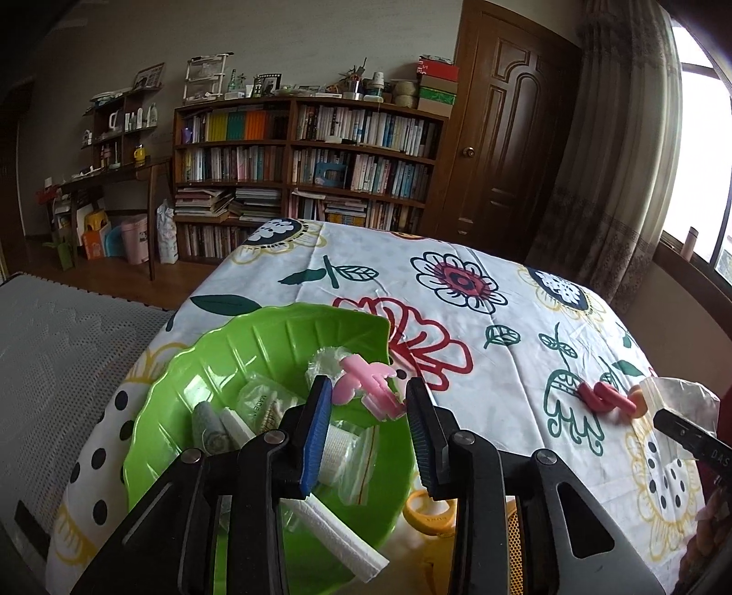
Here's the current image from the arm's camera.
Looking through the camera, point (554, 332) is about 34.6 centimetres away.
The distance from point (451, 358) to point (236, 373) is 20.3 centimetres.
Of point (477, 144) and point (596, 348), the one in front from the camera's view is point (596, 348).
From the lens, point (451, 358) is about 27.5 centimetres away.
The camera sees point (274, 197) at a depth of 146.7 centimetres.
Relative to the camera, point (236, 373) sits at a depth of 20.3 centimetres.
